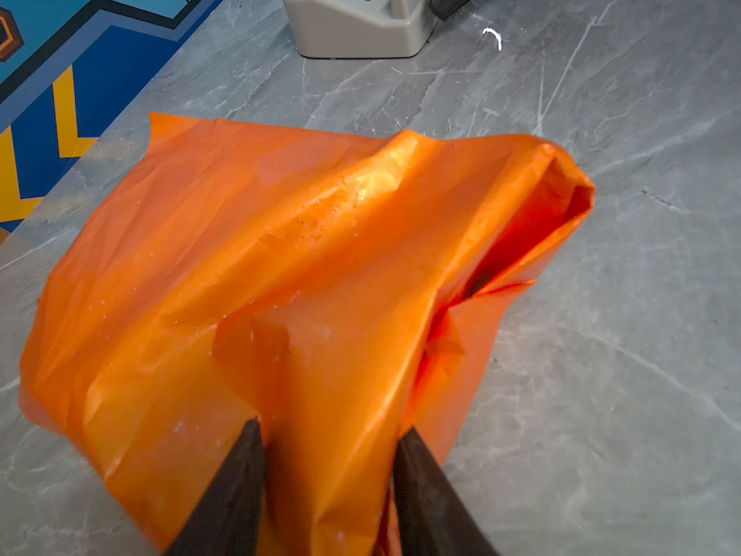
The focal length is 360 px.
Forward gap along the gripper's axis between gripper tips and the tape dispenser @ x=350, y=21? approx. 25.2 centimeters
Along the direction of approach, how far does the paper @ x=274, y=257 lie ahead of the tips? approx. 4.5 centimeters
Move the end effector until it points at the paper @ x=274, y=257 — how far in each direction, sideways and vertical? left: 1.8 centimeters; up: 2.8 centimeters
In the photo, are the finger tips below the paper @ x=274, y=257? yes
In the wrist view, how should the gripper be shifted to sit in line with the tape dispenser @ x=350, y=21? right: 2.0 centimeters; up: 10.5 centimeters
